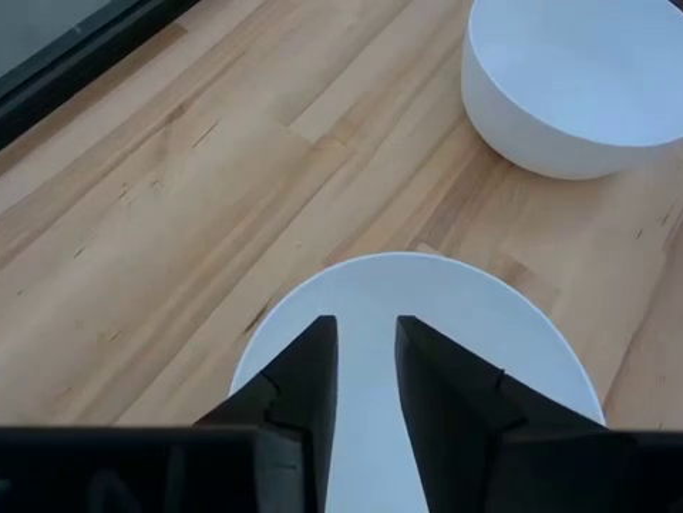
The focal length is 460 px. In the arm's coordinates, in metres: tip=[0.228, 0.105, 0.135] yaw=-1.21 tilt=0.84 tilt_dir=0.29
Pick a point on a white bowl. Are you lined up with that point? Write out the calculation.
White bowl: pixel (591, 73)
Spot straight below the gripper: (328, 429)
Gap right in the picture ≈ 0.196 m
Gap up in the picture ≈ 0.250 m
Picture right, in the arm's axes = (cos(yaw), sin(yaw)) = (cos(-1.21), sin(-1.21)) = (0.353, -0.936)
Picture up, in the arm's axes = (-sin(yaw), cos(yaw)) = (0.936, 0.353)
Move = gap right × picture right + gap up × picture up = 0.196 × (0.353, -0.936) + 0.250 × (0.936, 0.353) = (0.303, -0.095) m
New position = tip + move = (0.228, 0.105) + (0.303, -0.095) = (0.531, 0.010) m
Length of the move = √(0.303² + (-0.095)²) = 0.318 m
Lined up (within 0.02 m)? 0.318 ≥ 0.02, so no
